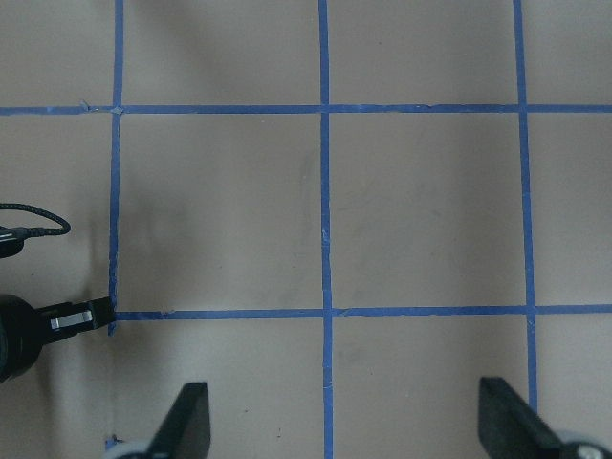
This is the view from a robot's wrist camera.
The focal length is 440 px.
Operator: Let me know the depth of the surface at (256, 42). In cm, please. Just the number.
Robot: 52.8
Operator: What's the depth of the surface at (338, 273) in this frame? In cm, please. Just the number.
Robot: 51.8
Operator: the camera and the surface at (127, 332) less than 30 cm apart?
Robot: no
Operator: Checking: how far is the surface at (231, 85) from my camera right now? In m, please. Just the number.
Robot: 0.525
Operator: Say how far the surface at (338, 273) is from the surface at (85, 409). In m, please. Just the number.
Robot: 0.327
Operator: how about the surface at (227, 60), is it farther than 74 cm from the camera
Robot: no
